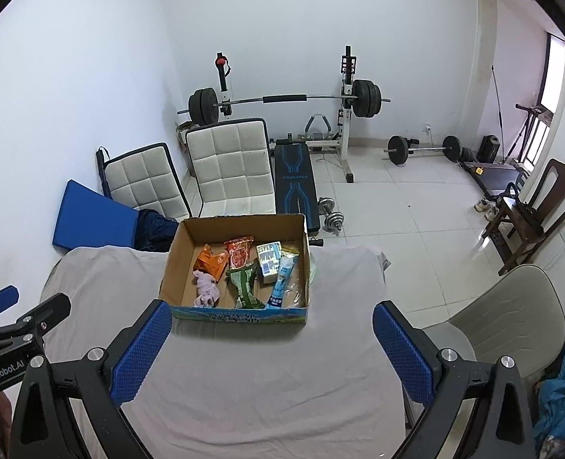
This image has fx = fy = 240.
Question: Give the depth of the red packet at (240,253) relative to the camera.
Answer: 0.701 m.

Question: How far into the scene is the grey cloth at (258,379), counting from the camera?
Answer: 0.483 m.

Question: How far is the orange packet at (212,261) away from the green packet at (244,284)?
Answer: 0.129 m.

Question: What's the camera's distance to the blue tube packet at (283,280)?
Answer: 0.596 m.

Question: Guess how far the white-blue carton at (269,261) is from the lens.
Answer: 0.648 m.

Question: At what distance from the camera does the pink soft toy at (206,290) appear?
Answer: 0.605 m.

Question: What's the camera's distance to the green packet at (244,284)?
Answer: 0.604 m.

Question: Which of these two is further from the camera: the orange packet at (212,261), pixel (434,210)?
Answer: Pixel (434,210).

